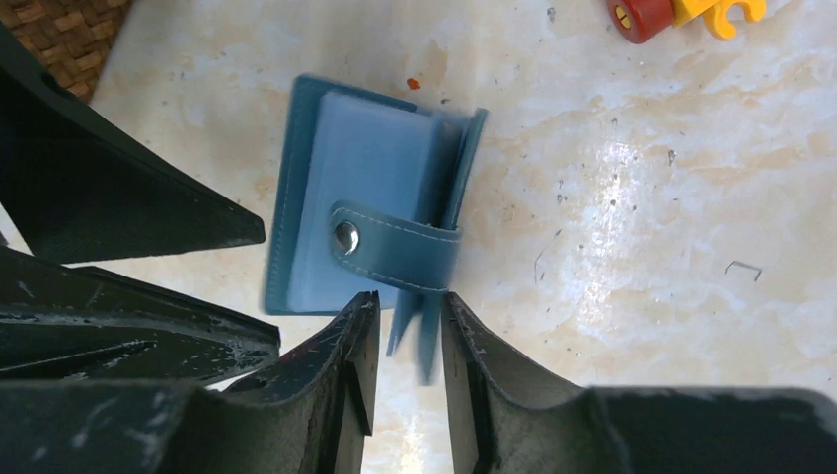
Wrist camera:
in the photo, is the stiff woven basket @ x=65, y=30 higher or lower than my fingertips Higher
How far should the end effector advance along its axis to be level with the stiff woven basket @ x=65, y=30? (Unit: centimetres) 12.9 cm
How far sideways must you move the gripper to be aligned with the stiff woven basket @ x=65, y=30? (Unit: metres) Left by 0.166 m
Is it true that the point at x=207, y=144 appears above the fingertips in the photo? Yes
